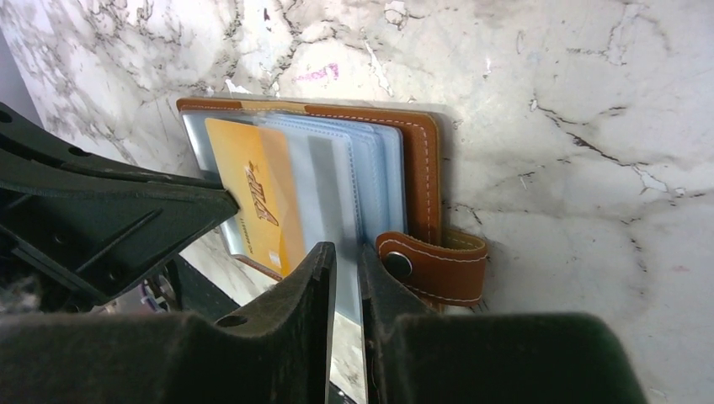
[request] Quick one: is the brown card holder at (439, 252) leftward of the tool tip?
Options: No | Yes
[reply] No
